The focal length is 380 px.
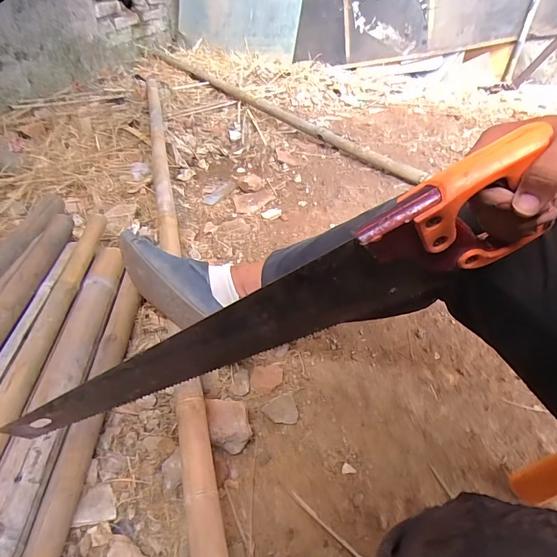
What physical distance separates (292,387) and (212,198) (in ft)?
2.210

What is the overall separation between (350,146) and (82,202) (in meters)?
0.969

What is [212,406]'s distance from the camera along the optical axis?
1.909 feet

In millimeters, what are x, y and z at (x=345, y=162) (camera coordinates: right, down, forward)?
(251, -432, 1395)

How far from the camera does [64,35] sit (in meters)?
1.810

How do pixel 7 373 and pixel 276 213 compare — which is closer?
pixel 7 373

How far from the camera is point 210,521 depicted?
422 mm

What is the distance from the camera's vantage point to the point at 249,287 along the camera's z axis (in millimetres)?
587

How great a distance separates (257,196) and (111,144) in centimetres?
54.9

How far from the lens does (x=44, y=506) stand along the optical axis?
1.537 ft

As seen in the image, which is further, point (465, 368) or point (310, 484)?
point (465, 368)

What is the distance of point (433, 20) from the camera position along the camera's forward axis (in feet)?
7.424

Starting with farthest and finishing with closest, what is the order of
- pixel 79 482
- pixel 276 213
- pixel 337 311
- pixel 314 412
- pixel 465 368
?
pixel 276 213 > pixel 465 368 > pixel 314 412 > pixel 79 482 > pixel 337 311

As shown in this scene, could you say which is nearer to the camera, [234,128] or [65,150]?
[65,150]

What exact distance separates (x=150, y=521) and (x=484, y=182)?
0.558m

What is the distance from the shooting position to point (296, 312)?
1.093 ft

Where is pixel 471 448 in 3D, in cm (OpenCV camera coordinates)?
(31.3, 27.6, 59.9)

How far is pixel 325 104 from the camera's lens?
1976 mm

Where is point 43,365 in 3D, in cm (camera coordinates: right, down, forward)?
(-35.1, 13.1, 57.0)

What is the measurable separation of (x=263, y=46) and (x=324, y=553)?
277.8 cm

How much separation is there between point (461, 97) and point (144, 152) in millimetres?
1909

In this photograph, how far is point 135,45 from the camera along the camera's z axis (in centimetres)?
226.1

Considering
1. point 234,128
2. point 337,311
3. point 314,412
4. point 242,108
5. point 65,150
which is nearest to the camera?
point 337,311
